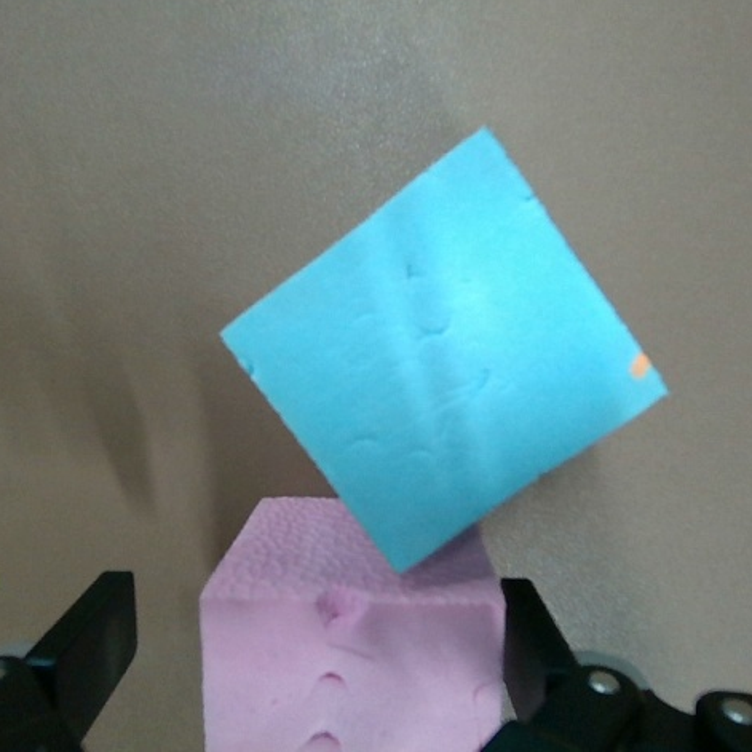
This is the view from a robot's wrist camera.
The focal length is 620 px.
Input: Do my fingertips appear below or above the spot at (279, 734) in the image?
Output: Above.
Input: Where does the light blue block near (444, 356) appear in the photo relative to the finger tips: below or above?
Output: Above.
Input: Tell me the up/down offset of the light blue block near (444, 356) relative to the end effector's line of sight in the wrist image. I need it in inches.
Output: 2.8 inches up.
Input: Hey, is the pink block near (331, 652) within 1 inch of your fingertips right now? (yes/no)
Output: No.
